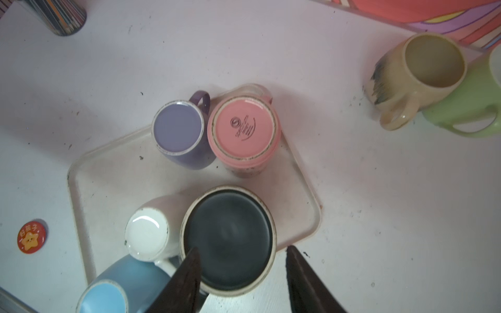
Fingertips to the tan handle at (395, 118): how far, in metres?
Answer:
0.295 metres.
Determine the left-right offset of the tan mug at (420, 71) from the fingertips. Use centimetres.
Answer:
Right by 30.2 centimetres.
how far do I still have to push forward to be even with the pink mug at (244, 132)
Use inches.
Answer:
5.1 inches.
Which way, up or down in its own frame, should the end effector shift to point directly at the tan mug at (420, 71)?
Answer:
Up.
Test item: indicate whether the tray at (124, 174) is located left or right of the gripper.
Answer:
Left.
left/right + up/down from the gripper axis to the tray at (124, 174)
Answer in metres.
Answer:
Left by 0.205 metres and down by 0.082 metres.
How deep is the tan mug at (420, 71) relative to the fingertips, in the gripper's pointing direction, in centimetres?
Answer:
25.3 centimetres.
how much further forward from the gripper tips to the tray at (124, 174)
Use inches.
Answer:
8.2 inches.
